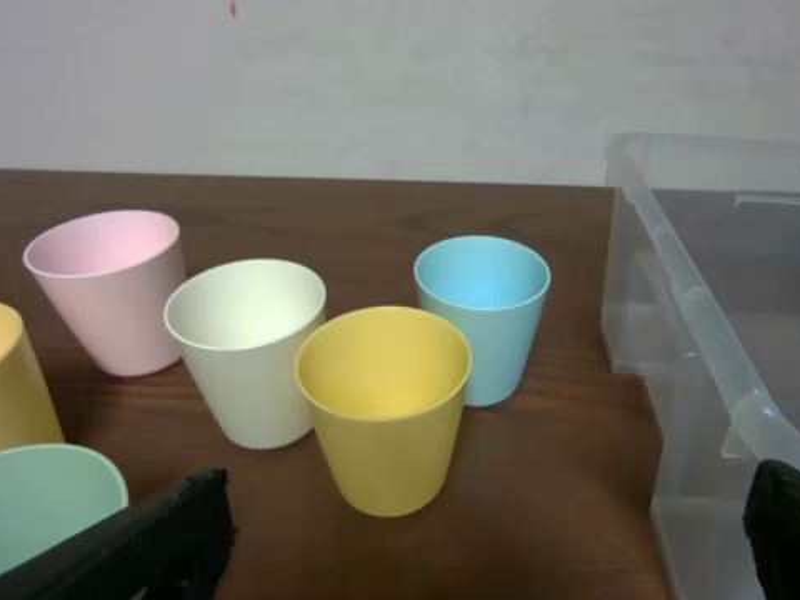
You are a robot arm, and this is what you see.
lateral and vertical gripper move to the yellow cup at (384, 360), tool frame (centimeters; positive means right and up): [-4.8, -7.8]
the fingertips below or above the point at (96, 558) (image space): above
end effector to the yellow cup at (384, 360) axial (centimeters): 16.6
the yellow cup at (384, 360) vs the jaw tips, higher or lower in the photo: higher
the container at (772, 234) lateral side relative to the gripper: right
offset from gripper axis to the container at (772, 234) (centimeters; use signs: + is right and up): [20.5, -5.1]
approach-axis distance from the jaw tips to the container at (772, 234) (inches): 11.3
